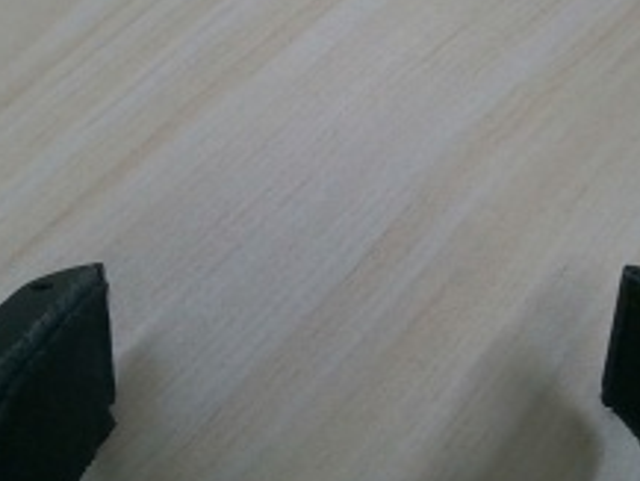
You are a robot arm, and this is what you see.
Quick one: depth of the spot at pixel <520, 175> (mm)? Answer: 130 millimetres.
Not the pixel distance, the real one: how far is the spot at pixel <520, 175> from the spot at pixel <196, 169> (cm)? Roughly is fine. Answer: About 6 centimetres, straight-line.
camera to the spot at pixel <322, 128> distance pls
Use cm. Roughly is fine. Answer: Close to 13 centimetres.
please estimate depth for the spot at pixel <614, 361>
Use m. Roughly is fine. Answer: It's roughly 0.09 metres from the lens.
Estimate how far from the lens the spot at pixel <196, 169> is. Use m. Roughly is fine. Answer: About 0.13 metres.
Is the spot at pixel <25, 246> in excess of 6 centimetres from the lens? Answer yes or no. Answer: Yes
